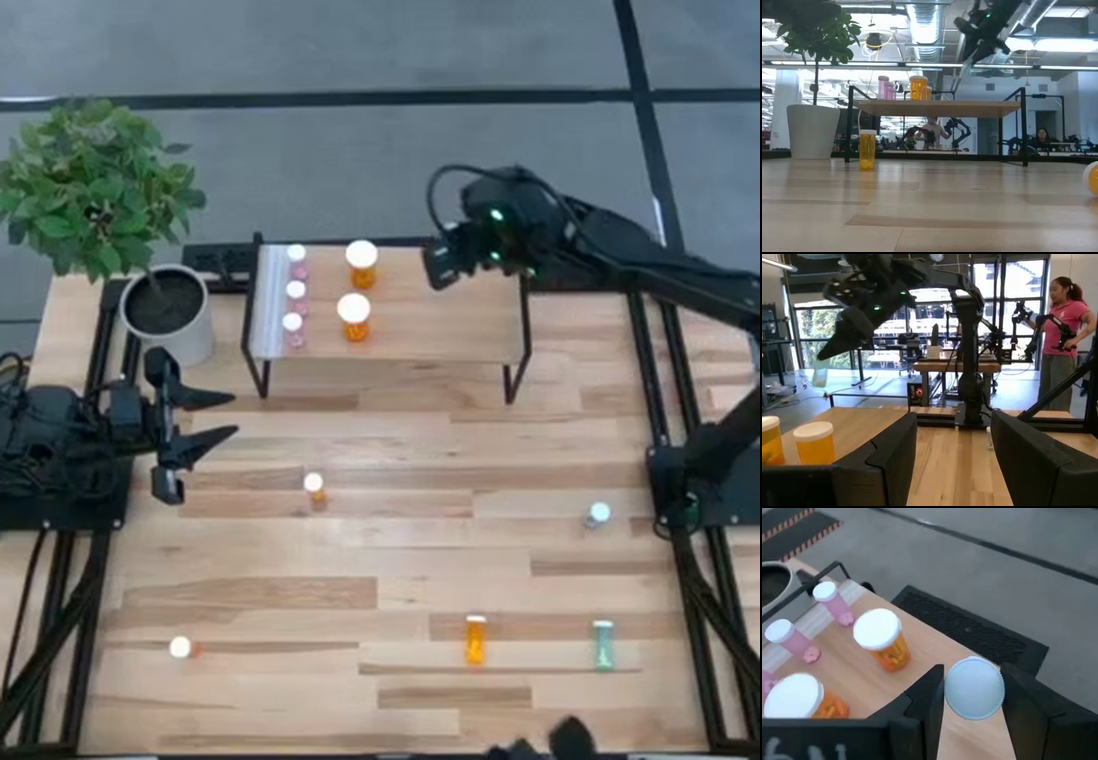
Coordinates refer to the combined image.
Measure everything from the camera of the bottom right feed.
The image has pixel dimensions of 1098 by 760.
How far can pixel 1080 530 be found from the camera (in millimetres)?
1540

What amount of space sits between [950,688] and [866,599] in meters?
0.28

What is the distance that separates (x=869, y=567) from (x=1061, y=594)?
1.29 m

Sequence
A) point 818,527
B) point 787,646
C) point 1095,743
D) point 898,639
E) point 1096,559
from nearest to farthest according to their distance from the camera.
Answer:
point 1095,743, point 898,639, point 787,646, point 1096,559, point 818,527

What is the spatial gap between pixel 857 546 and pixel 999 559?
3.654 feet

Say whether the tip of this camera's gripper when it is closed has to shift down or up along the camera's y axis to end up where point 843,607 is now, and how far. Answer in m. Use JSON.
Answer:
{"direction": "up", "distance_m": 0.052}

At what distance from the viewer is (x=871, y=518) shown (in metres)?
2.05

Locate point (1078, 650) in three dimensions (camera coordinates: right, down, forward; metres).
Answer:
(0.685, 0.076, 0.985)

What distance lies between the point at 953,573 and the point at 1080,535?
956 mm

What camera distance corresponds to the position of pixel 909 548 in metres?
1.71

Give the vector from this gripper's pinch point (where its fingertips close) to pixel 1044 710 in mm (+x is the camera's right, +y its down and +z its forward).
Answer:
(12, 2, -47)

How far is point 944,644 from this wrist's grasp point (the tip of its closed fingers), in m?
0.17

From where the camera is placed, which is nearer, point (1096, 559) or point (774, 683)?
point (774, 683)

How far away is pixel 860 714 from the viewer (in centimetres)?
24.8

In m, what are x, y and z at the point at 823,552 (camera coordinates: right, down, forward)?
(-0.844, -0.643, 1.860)

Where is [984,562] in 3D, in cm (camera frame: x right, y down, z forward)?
(36.0, -46.9, 146.6)

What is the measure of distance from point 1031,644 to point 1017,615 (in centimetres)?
23.8

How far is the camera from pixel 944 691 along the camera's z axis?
0.10 m

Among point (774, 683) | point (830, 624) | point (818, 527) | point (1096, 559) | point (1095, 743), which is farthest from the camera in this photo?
point (818, 527)

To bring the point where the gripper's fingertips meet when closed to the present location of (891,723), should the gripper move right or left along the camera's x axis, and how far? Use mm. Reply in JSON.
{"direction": "left", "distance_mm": 26}

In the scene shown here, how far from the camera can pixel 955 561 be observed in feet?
5.01

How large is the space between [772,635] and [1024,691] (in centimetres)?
25.8

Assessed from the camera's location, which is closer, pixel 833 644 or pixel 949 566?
pixel 833 644

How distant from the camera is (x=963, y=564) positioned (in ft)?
4.89

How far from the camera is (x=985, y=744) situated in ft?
0.70

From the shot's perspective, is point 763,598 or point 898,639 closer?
point 898,639

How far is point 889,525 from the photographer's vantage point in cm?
194.6
